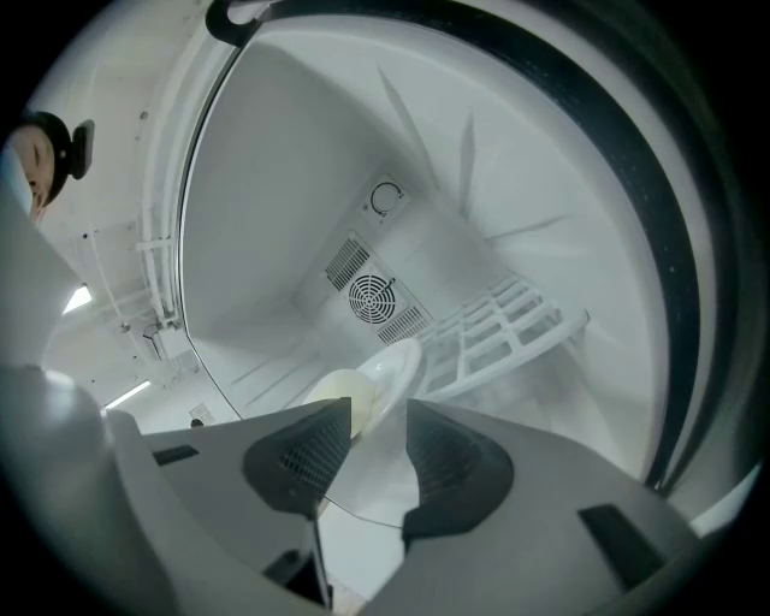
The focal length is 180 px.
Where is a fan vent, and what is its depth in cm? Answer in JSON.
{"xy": [410, 324], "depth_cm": 27.8}
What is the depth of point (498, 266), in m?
0.19
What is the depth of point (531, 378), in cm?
21.0
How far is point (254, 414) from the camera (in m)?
0.22
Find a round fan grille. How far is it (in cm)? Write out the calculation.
Pixel: (373, 298)
Edge pixels: (372, 276), (372, 323)
Size in pixels = 323 - 276 = 47 px
Real size: about 7.7 cm
Depth = focal length * real size / size in pixels = 180 * 7.7 / 47 = 29.5 cm
